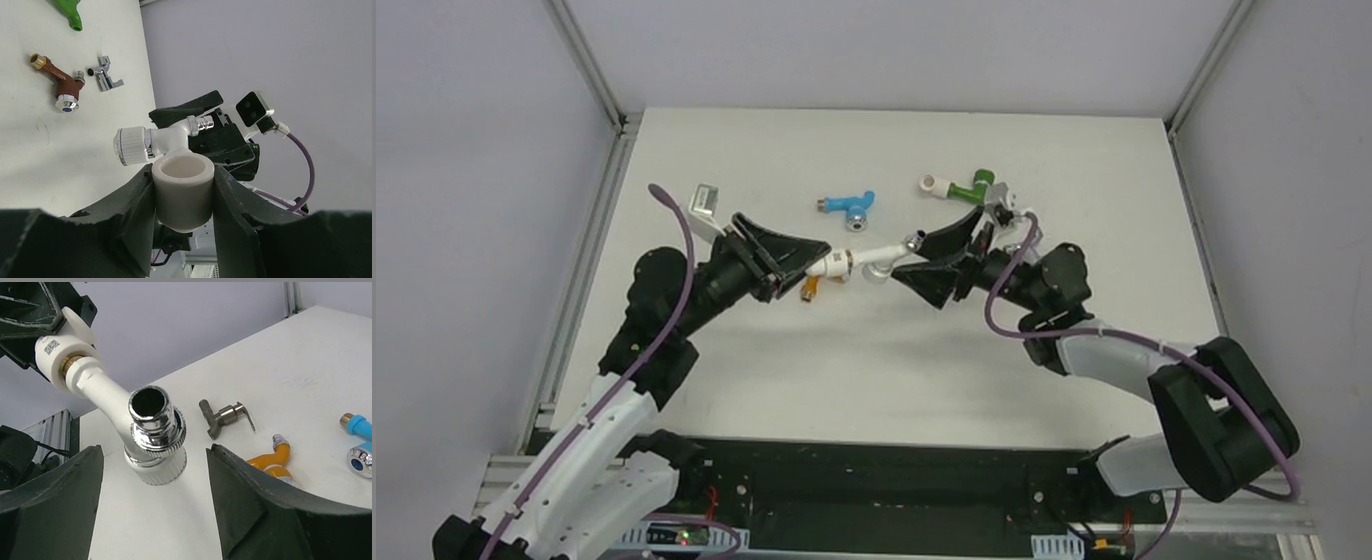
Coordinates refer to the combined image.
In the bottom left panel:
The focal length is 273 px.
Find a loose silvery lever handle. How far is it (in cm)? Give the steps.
Pixel: (227, 416)
Opposite edges: (205, 419), (247, 410)
Size in pixels = √((247 − 205)² + (419 − 410)²) = 43 px
Physical size ≈ 7.4 cm
Distance from the camera = focal length × physical size ÷ size in pixels = 273 × 7.4 ÷ 43 = 47.0 cm
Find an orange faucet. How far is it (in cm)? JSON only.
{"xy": [276, 460], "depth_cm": 37.0}
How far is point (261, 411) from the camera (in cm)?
48.5
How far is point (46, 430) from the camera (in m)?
0.733
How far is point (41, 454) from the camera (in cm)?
63.0
